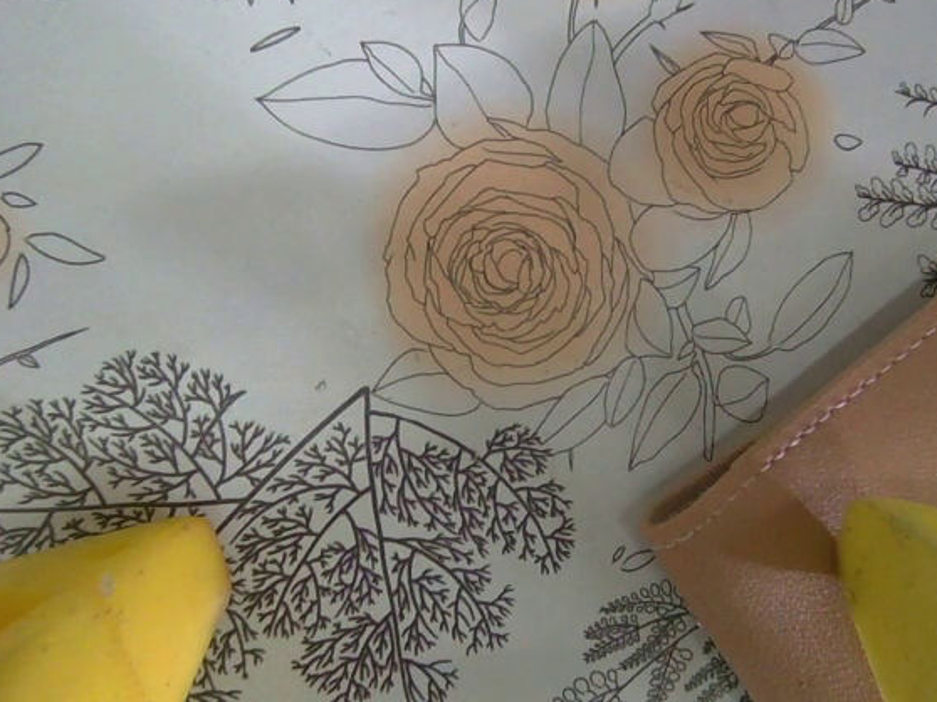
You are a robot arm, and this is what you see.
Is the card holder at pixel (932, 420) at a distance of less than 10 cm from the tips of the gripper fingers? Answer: Yes
